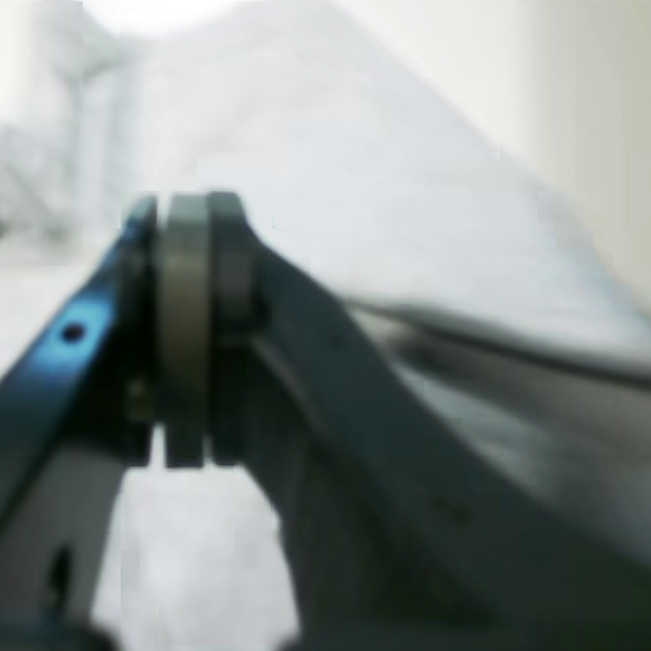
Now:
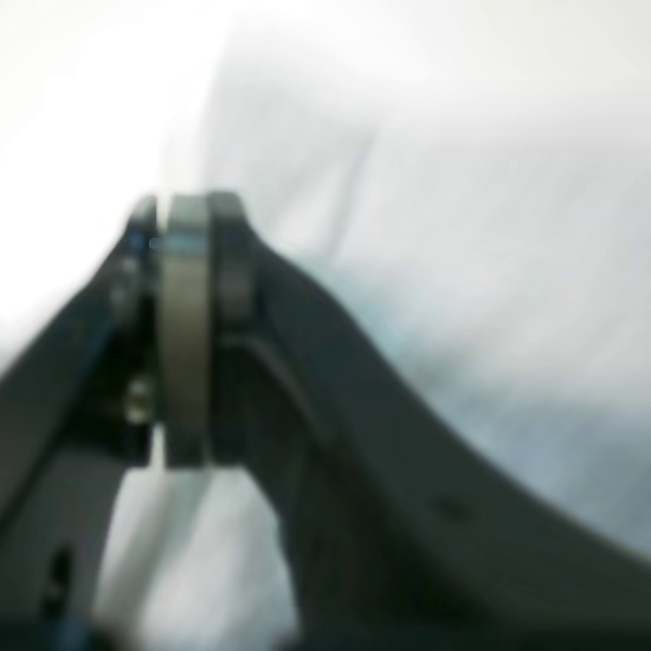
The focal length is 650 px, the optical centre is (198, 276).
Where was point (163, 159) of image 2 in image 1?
[1, 70]
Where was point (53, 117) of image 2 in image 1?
out of view
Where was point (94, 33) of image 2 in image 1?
out of view
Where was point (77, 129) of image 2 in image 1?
out of view
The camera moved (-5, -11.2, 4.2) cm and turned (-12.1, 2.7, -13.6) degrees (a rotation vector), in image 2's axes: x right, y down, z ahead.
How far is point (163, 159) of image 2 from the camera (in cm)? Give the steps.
Same point in image 1: (1, 70)
Lens distortion: small
With the camera's turn undone = (1, 70) rotated by (12.1, -2.7, 13.6) degrees = (23, -150)
Parallax in y = -150 - 159 = -309 px
Pixels from centre = -150 - 276 = -426 px
Depth = (focal length * move down - pixels from centre * move ahead) / parallax = (650 * (-11.2) - (-426) * 4.2) / (-309) = (-7280 - (-1789.2)) / (-309) = -5490.8 / (-309) = 17.8 cm
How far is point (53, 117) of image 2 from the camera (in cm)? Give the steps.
Same point in image 1: out of view, so can't triangulate
Depth by eye ~ 18.2 cm
